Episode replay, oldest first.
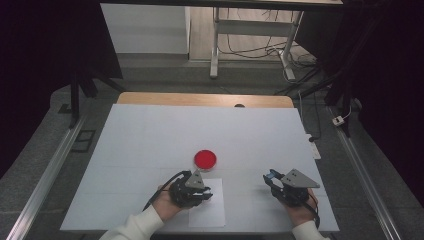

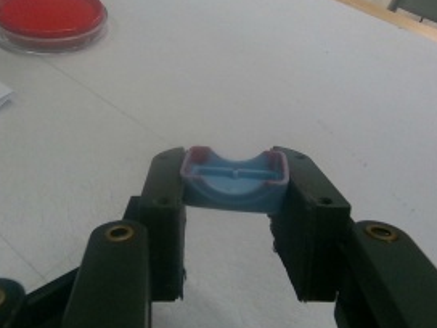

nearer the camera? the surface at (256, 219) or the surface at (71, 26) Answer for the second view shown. the surface at (256, 219)
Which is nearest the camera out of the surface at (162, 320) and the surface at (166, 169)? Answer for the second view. the surface at (166, 169)
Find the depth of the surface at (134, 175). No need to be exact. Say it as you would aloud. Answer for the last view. seventeen centimetres
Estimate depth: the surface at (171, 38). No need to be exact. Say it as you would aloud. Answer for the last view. twenty-seven centimetres
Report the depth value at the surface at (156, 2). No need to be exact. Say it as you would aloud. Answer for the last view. thirty centimetres
